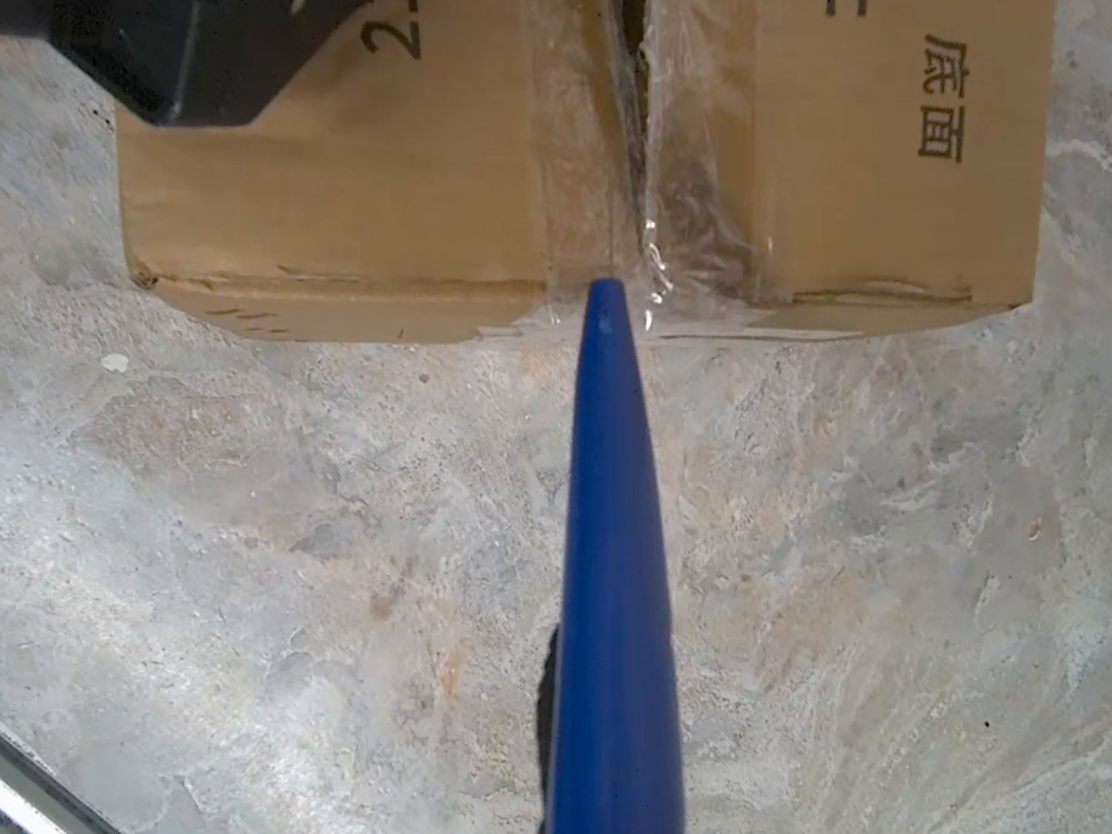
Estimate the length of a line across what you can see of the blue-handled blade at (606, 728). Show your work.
Physical size ≈ 1.3 cm
Opposite edges: (553, 728), (679, 728)
Size in pixels = 679 − 553 = 126 px
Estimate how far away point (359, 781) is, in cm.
36.4
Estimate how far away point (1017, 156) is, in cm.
19.7
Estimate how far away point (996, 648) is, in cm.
44.6
